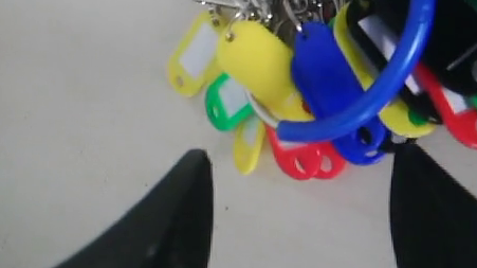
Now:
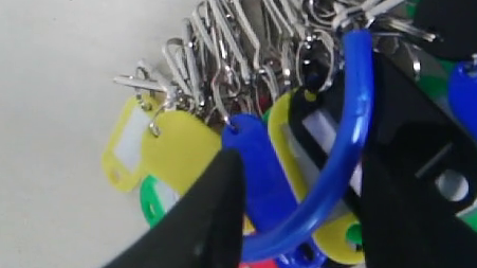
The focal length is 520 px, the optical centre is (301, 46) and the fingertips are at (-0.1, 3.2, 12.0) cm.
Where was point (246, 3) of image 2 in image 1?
out of view
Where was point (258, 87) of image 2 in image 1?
[322, 5]
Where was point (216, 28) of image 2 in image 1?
out of view
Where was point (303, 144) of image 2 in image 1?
[360, 44]
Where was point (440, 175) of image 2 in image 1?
[473, 64]
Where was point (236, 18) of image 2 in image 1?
out of view
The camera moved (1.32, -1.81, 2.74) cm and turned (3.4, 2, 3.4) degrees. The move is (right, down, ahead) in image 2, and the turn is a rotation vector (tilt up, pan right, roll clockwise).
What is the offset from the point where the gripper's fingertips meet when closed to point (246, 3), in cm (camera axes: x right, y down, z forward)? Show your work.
Same point in image 1: out of view, so can't triangulate
Depth ≈ 17.3 cm
Right of the camera = (x - centre x) × depth / focal length = (246 - 301) × 17.3 / 520 = -1.8 cm
Down from the camera = (y - centre y) × depth / focal length = (3 - 46) × 17.3 / 520 = -1.4 cm
From the fingertips = (right, down, depth) - fingertips = (-1.8, -1.4, 17.3) - (-0.1, 3.2, 12.0) = (-1.7, -4.6, 5.3) cm
Between the fingers? no
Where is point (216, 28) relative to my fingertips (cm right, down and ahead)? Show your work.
Same point in image 1: out of view, so can't triangulate
Depth ≈ 17.4 cm
Right of the camera = (x - centre x) × depth / focal length = (216 - 301) × 17.4 / 520 = -2.8 cm
Down from the camera = (y - centre y) × depth / focal length = (28 - 46) × 17.4 / 520 = -0.6 cm
From the fingertips = (right, down, depth) - fingertips = (-2.8, -0.6, 17.4) - (-0.1, 3.2, 12.0) = (-2.7, -3.8, 5.4) cm
Between the fingers? no
